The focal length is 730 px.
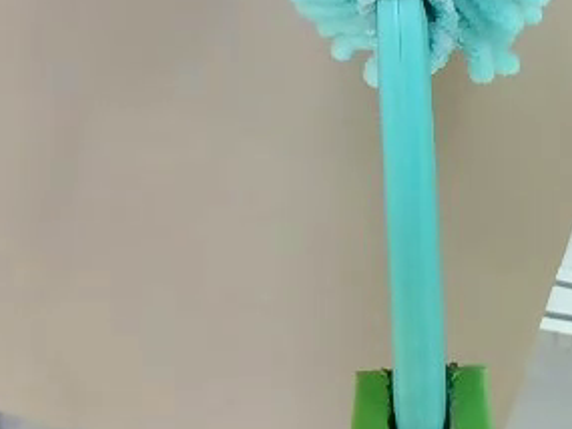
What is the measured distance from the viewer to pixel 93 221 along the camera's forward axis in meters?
0.438

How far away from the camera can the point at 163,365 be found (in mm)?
468

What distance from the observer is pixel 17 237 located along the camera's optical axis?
450mm

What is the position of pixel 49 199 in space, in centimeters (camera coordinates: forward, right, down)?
(43.7, -14.7, -0.9)

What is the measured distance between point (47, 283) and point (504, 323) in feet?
0.956

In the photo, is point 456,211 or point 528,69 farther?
point 456,211

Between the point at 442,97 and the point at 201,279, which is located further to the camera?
the point at 201,279

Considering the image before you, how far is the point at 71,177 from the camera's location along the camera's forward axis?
430mm

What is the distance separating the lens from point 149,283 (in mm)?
448

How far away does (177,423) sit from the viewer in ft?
1.588

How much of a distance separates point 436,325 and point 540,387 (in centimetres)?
145.1

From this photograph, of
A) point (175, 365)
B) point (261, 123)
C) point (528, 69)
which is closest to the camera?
point (528, 69)

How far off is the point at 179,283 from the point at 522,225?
209 mm

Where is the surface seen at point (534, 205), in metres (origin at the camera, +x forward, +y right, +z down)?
(0.399, 0.141, -0.005)

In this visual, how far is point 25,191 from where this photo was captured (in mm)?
437

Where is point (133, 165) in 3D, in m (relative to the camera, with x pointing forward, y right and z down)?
(0.422, -0.090, -0.028)

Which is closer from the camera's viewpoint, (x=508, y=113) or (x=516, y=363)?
(x=508, y=113)

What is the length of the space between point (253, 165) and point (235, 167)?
0.42 inches

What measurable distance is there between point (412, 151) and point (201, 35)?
28.3 centimetres

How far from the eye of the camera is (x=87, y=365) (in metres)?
0.477

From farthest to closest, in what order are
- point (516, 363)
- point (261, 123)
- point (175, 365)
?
point (175, 365), point (516, 363), point (261, 123)

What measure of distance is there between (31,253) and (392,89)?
0.374 m

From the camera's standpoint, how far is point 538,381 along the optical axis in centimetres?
143.9
